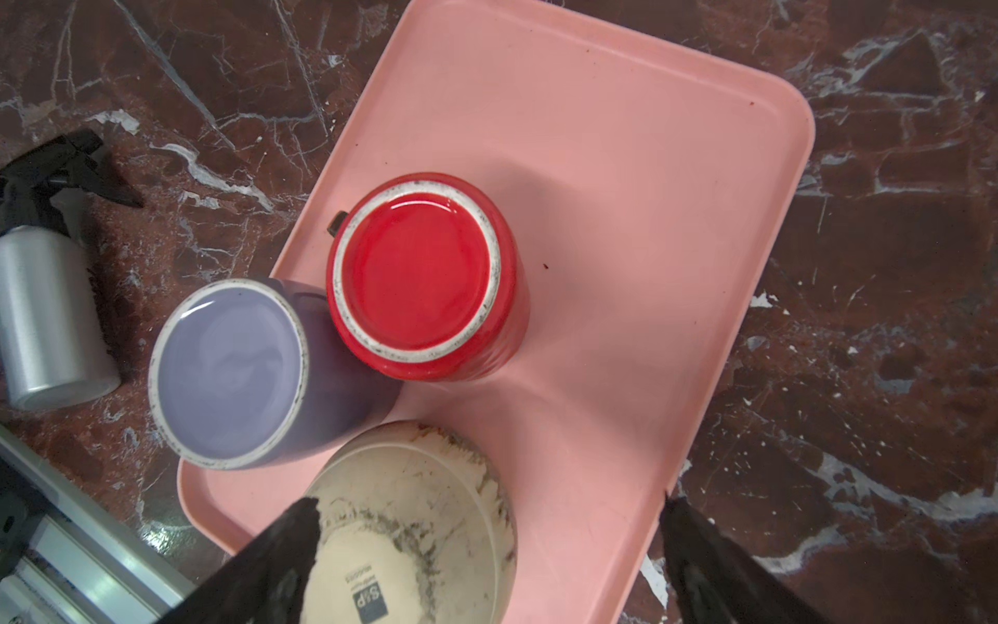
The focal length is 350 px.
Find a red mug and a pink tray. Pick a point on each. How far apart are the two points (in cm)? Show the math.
Red mug: at (415, 269), depth ≈ 14.5 cm
Pink tray: at (621, 163), depth ≈ 22.2 cm
Offset across the image ≈ 13.6 cm
Depth offset = 22.2 − 14.5 = 7.7 cm
Straight-line distance = √(offset across the image² + depth offset²) = √(13.6² + 7.7²) = 15.6 cm
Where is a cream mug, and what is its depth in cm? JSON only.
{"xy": [410, 540], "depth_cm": 12.4}
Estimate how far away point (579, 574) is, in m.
0.195
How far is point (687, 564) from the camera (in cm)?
8.1
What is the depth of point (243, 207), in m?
0.261
